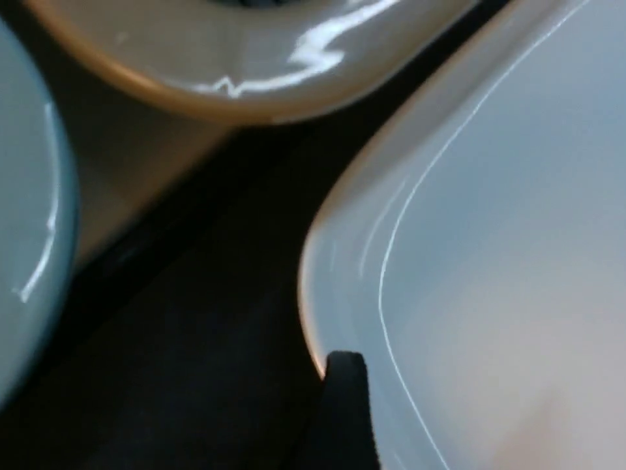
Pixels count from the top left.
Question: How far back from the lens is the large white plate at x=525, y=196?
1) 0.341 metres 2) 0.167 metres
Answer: 2

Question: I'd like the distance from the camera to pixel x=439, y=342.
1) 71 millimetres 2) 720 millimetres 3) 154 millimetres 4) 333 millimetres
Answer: 3

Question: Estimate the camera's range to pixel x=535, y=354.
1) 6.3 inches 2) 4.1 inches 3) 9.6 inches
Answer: 1

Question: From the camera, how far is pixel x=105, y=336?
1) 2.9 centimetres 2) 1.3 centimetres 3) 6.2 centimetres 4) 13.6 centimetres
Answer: 4

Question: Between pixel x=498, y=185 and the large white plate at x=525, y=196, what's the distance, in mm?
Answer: 9 millimetres.

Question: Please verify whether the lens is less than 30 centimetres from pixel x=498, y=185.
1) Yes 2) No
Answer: 1

